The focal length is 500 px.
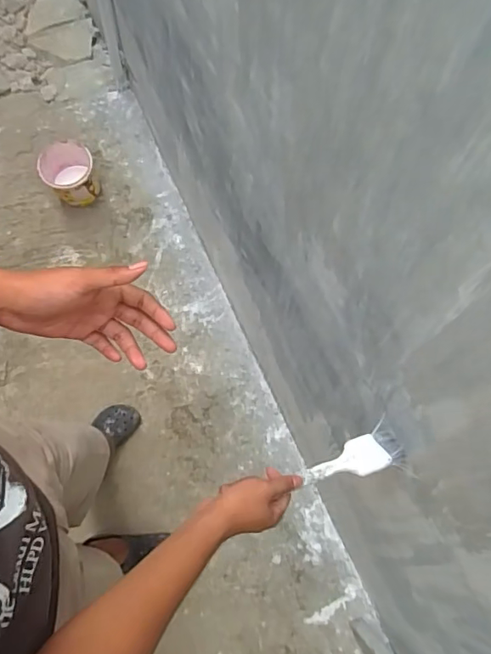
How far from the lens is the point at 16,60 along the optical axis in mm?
1873

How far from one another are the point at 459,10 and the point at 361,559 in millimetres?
1171

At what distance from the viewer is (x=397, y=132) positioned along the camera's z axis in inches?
19.32

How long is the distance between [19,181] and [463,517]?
5.190 feet

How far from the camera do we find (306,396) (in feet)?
3.77

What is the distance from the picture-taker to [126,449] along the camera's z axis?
142.9 centimetres

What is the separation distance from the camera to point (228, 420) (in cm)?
146.0

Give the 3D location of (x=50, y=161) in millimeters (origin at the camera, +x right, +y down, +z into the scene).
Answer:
(-600, -509, 1543)

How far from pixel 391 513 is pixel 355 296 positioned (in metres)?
0.43

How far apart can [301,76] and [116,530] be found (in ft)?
3.97

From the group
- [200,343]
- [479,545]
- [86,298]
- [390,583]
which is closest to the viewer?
[86,298]

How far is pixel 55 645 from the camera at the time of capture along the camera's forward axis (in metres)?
0.42

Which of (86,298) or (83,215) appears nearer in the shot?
(86,298)

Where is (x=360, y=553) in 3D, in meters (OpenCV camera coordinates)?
(0.278, 0.547, 1.211)

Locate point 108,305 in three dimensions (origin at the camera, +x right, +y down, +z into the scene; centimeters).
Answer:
(-13.6, -2.1, 49.7)

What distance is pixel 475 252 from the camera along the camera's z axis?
17.69 inches

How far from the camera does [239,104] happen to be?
86.2 centimetres

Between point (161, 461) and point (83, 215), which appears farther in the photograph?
point (83, 215)

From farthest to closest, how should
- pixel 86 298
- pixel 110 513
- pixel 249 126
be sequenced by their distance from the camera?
pixel 110 513, pixel 249 126, pixel 86 298

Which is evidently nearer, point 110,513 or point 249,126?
point 249,126

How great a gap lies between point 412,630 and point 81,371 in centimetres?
108.0

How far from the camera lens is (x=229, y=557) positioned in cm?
132.8

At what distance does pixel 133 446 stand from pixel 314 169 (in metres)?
1.02
